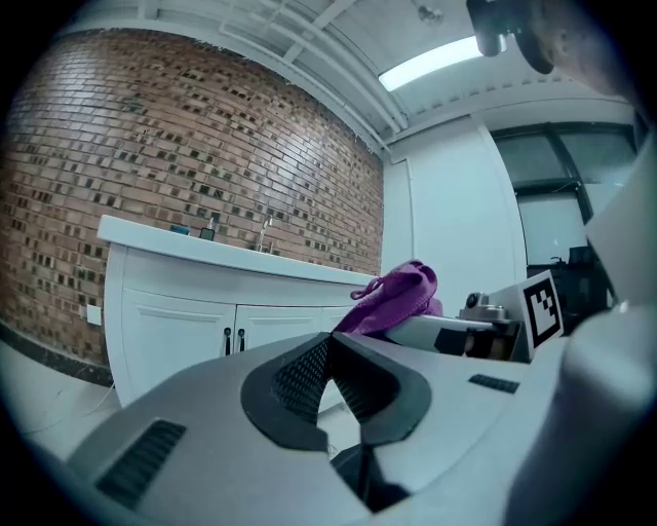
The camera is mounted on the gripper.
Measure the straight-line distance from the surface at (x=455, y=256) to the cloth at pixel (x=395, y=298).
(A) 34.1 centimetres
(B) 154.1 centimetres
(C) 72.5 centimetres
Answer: (B) 154.1 centimetres
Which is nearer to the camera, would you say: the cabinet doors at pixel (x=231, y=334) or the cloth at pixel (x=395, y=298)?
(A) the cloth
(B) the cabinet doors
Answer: (A) the cloth
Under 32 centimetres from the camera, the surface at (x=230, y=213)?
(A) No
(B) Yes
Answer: (A) No
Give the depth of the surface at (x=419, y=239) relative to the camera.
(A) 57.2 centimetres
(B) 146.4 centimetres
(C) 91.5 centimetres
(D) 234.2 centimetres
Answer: (B) 146.4 centimetres
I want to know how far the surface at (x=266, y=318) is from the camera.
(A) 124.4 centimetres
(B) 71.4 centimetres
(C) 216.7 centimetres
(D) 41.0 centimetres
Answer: (D) 41.0 centimetres
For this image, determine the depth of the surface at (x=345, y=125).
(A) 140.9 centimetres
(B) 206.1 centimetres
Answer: (A) 140.9 centimetres
